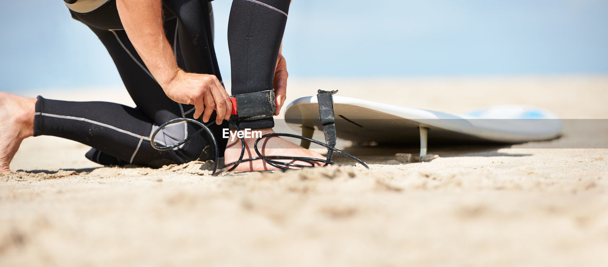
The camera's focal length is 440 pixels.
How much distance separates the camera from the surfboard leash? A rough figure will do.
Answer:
96 cm.
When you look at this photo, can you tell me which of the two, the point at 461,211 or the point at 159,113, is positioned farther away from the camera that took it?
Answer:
The point at 159,113.
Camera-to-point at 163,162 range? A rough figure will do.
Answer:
115 cm.
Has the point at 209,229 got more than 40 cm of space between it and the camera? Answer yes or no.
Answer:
Yes.
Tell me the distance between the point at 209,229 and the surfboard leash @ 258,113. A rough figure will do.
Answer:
45 cm.
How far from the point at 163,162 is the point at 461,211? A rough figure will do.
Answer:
82 cm.
